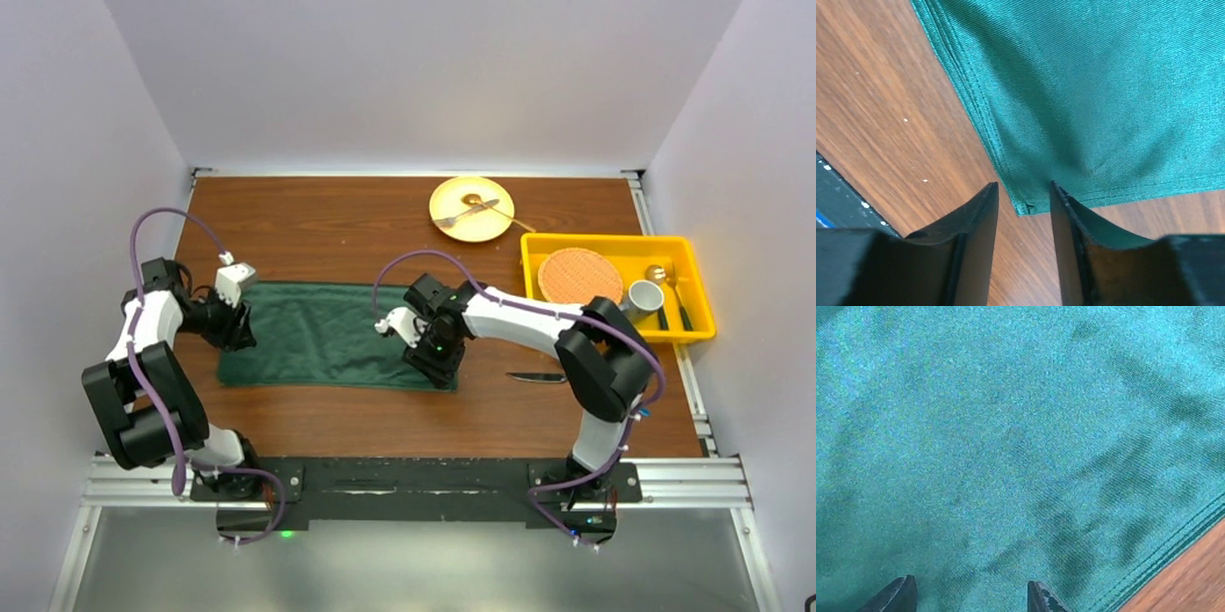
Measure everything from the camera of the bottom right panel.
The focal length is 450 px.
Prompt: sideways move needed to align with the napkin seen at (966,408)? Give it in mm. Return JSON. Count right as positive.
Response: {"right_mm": -3}

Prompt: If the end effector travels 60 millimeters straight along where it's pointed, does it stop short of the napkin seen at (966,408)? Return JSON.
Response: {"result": true}

